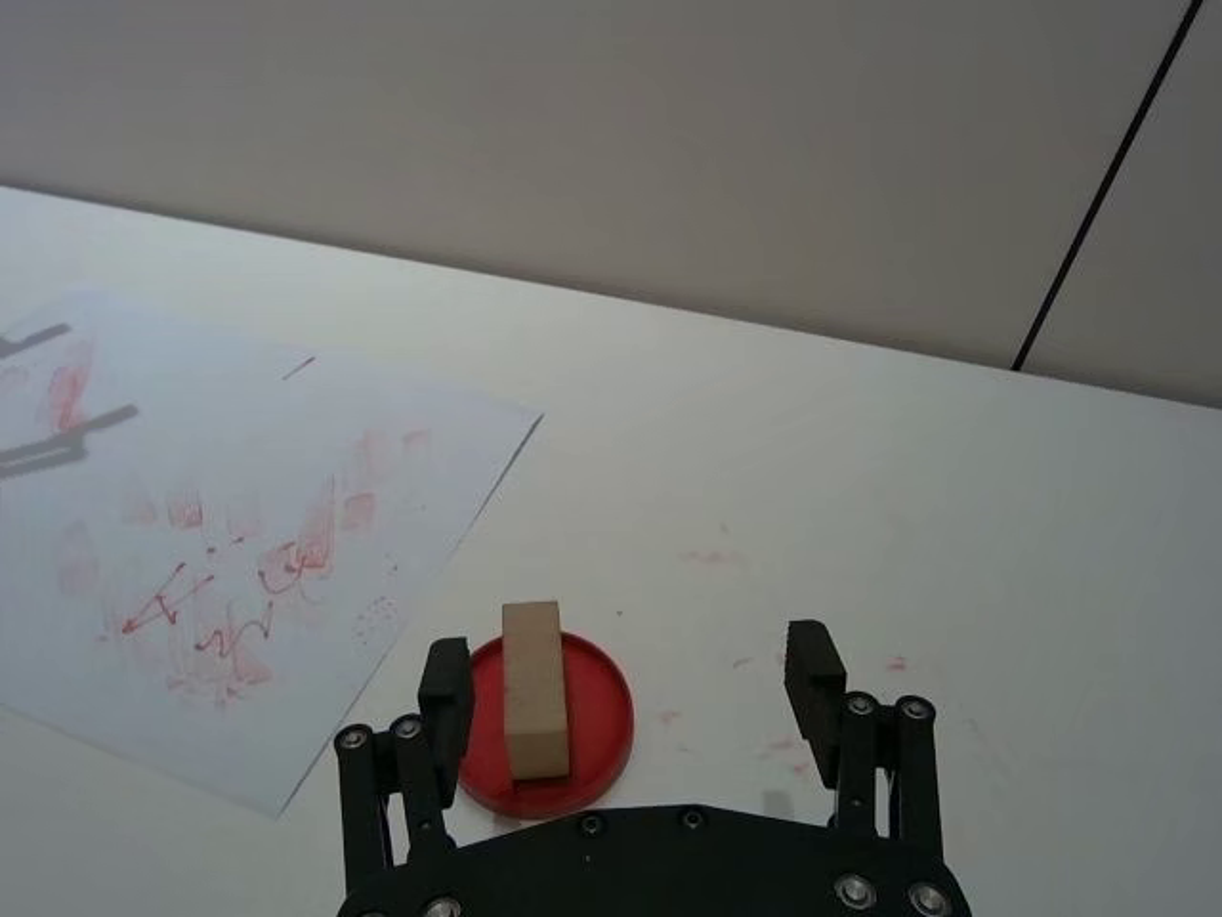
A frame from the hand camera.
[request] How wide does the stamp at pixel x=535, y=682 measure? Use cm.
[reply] 1.9 centimetres
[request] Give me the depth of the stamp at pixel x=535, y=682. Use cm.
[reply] 24.4 centimetres
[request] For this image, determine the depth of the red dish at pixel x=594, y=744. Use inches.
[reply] 10.6 inches
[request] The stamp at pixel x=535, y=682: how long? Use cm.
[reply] 5.8 centimetres
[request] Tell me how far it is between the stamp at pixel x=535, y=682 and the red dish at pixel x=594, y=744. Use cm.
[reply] 4.4 centimetres
